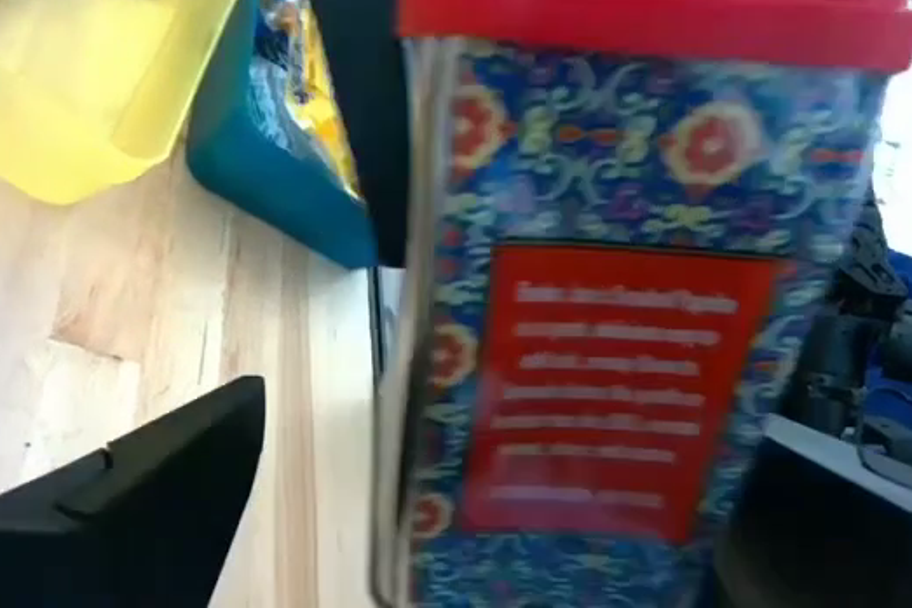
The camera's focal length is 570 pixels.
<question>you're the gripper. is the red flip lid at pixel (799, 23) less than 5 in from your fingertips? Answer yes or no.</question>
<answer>yes</answer>
